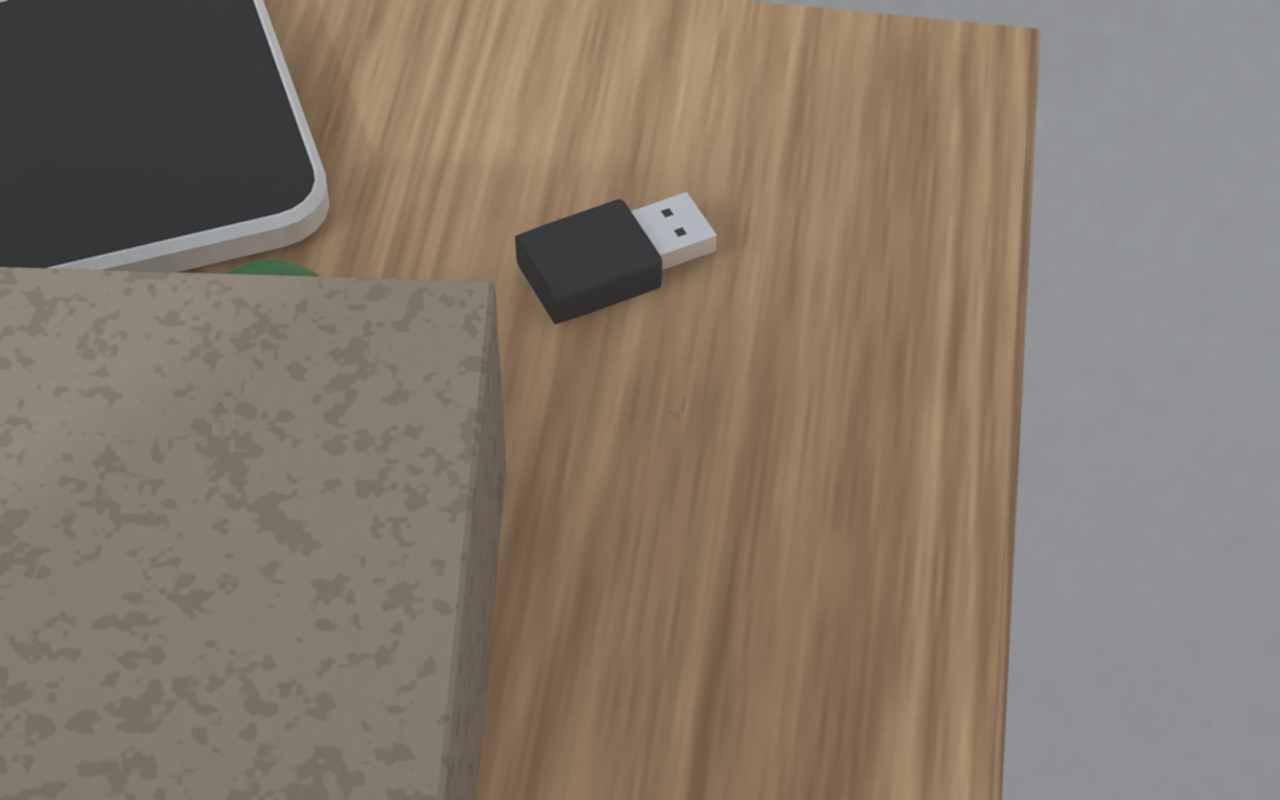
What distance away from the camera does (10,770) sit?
0.32 meters

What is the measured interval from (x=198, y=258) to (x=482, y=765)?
0.379 feet

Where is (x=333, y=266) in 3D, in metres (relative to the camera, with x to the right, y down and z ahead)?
(-0.055, -0.024, 0.436)

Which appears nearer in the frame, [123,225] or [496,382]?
[496,382]

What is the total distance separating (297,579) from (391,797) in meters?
0.04

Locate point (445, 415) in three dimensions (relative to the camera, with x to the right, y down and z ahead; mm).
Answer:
(-28, 2, 353)

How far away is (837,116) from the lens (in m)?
0.46

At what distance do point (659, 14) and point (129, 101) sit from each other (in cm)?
10.5

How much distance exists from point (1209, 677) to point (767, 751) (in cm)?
97.6

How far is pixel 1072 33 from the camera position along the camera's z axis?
5.332ft

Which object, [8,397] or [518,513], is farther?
[518,513]

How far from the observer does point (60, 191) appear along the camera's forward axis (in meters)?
0.44

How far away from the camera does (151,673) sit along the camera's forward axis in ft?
1.06

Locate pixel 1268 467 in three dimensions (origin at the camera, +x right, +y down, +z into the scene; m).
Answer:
(0.361, 0.039, 1.391)

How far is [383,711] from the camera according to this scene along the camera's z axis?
32.1cm

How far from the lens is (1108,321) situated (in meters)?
1.46

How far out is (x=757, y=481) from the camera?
1.330 ft

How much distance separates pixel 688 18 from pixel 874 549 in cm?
13.2

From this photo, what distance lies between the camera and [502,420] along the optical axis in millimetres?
394

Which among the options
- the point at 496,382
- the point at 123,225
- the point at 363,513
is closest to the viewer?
the point at 363,513

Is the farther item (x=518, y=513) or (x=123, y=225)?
(x=123, y=225)

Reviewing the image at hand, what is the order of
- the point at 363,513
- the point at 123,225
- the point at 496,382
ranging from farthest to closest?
the point at 123,225 → the point at 496,382 → the point at 363,513

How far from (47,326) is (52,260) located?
65 millimetres
